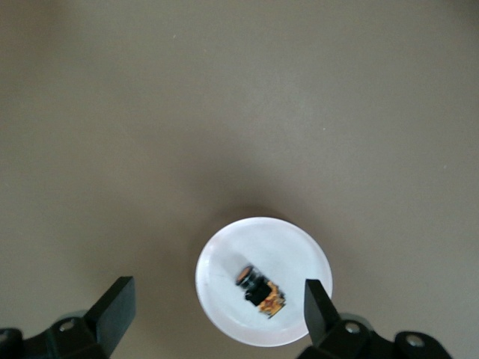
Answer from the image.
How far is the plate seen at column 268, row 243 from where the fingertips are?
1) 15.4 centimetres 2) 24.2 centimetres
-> 2
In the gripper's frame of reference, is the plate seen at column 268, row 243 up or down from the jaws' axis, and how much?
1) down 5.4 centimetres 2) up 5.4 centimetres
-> 1
